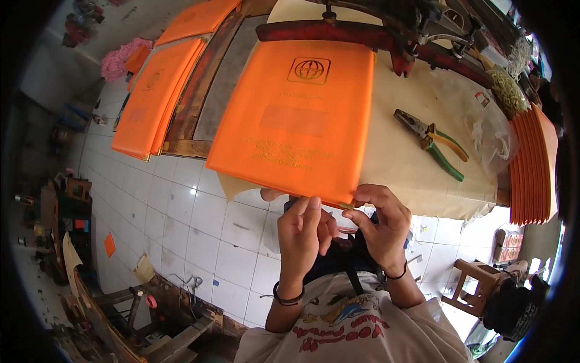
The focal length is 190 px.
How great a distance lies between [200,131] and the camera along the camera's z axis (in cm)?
33.1

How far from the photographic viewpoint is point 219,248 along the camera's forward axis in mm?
1175

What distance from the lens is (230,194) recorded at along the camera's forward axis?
48.47 inches

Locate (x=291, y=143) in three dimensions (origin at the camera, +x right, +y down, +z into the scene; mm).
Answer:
(7, -49, 259)

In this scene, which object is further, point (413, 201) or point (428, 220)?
point (428, 220)

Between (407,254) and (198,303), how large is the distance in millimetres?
1553

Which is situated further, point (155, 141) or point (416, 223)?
point (416, 223)

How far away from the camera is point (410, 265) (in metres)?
0.904

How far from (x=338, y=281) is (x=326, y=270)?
0.194 ft

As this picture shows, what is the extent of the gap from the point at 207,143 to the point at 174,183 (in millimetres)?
1240

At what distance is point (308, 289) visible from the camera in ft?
1.376

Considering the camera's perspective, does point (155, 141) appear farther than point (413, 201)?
Yes

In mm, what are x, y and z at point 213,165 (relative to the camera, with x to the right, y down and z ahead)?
(-121, -22, 293)

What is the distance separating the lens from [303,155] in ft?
0.826

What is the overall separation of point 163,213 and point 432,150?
1702mm

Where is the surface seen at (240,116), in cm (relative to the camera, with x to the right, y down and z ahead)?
(-7.7, -10.4, 29.3)

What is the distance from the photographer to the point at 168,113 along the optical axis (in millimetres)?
336

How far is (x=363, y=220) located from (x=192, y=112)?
15.01 inches

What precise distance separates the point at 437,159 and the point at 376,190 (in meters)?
0.145

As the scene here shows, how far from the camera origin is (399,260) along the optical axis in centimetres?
22.0

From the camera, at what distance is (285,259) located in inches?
9.26

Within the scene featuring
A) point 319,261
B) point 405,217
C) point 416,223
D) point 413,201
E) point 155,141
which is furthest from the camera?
point 416,223

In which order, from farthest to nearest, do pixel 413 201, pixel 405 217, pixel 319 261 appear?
pixel 319 261 → pixel 413 201 → pixel 405 217
